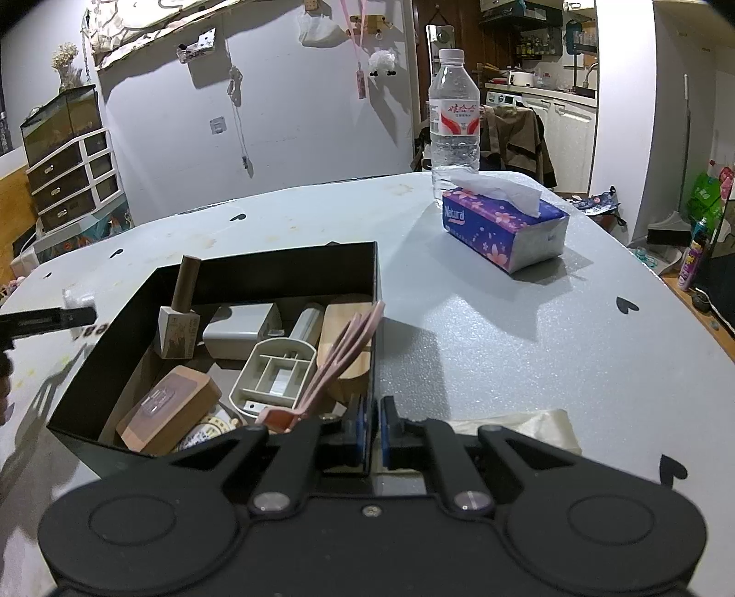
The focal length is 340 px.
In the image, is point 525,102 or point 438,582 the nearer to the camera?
point 438,582

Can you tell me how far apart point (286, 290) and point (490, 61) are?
11.192 feet

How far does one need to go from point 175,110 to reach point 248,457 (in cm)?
129.9

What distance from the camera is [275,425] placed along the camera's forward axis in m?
0.16

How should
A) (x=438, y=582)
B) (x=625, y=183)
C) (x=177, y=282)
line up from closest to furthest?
(x=438, y=582), (x=177, y=282), (x=625, y=183)

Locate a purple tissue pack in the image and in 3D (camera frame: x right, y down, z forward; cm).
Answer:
(503, 230), at (12.0, -8.2, 29.6)

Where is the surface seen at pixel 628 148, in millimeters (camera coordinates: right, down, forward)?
(1184, -794, 1121)

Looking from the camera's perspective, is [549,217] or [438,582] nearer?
[438,582]

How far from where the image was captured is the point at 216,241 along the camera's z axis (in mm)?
447

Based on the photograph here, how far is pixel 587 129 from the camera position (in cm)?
138.0

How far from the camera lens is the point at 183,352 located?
0.25 metres

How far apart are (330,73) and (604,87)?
1.36 meters

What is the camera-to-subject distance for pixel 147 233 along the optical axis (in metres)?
0.53

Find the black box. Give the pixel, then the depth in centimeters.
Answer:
[276, 262], 25.5 centimeters

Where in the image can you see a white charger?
(241, 329)

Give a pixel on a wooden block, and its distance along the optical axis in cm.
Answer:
(168,407), 18.5 cm

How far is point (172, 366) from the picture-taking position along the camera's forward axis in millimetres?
250

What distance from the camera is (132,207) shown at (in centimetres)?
107.0

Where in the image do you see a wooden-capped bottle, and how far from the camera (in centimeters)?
(179, 317), 23.9 centimeters

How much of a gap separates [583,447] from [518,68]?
10.881 ft

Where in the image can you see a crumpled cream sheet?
(528,427)

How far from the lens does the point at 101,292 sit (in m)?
0.38

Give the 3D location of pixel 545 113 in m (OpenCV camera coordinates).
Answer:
(1.107, -1.330, 1.730)
